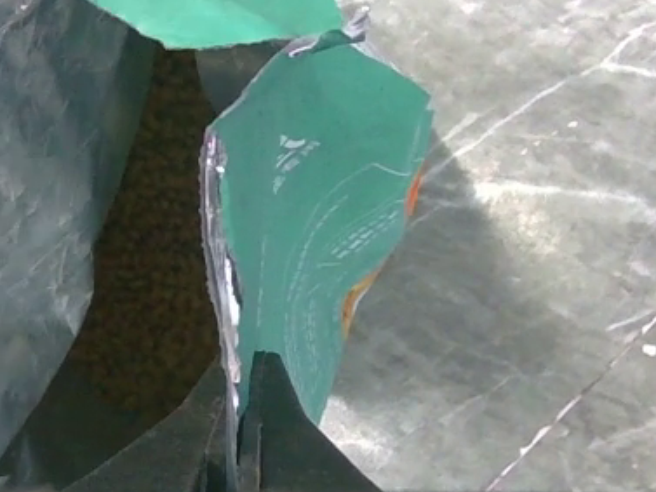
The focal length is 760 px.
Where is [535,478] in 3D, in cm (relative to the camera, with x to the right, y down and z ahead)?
(11.1, 12.6, 41.3)

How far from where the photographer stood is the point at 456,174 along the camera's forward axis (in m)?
0.443

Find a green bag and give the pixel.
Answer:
[329, 186]

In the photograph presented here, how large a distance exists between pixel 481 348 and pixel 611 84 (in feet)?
0.529

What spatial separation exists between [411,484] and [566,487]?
83 mm

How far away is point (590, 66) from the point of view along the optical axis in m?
0.428

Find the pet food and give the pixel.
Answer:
[145, 263]

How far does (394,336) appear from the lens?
1.453ft

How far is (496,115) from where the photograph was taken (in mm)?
440

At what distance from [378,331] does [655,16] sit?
0.229 m

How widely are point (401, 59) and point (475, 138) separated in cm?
6.7

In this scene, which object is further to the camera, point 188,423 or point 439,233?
point 439,233

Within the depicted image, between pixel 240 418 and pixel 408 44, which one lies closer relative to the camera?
pixel 240 418

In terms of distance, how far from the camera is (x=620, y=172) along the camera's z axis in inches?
16.46

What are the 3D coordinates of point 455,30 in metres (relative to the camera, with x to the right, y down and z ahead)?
(0.073, -0.126, 0.452)

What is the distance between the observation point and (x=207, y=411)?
105 mm

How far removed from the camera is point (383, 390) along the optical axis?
0.442 meters

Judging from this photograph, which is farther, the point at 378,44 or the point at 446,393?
the point at 378,44

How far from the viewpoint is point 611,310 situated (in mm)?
411
